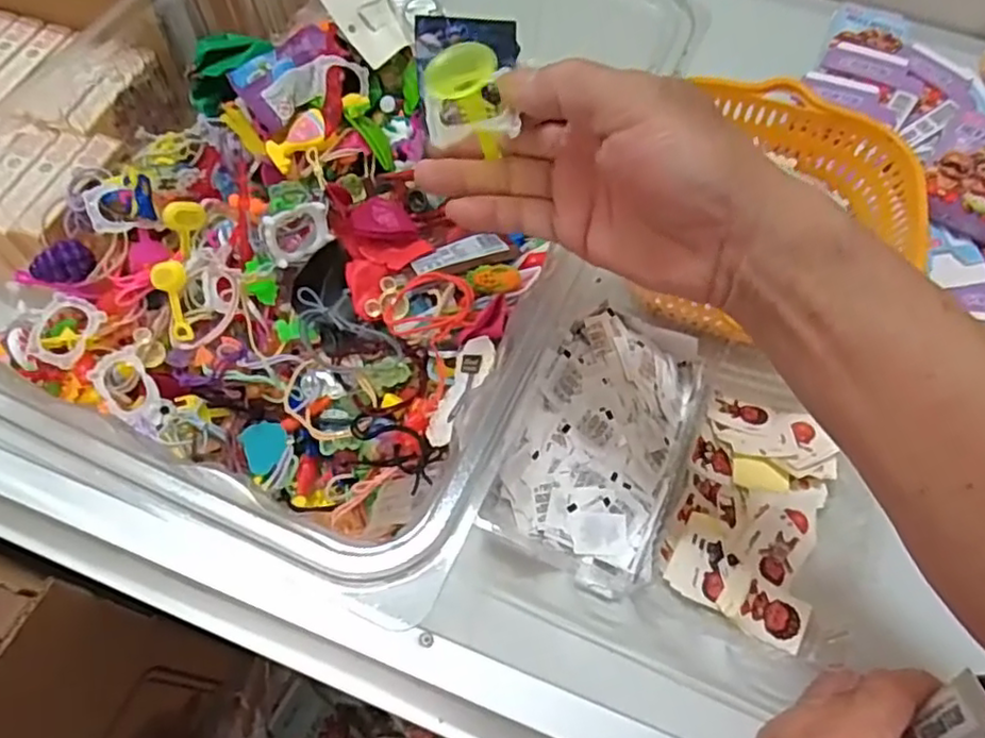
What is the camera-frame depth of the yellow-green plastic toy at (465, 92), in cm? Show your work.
Opposite edges: (480, 43), (485, 158)
Actual size across the view ≈ 5.0 cm
Apparent size = √((485 − 480)² + (158 − 43)²) = 115 px
Focal length ≈ 690 px
Depth = focal length × actual size ÷ apparent size = 690 × 5.0 ÷ 115 = 30.0 cm
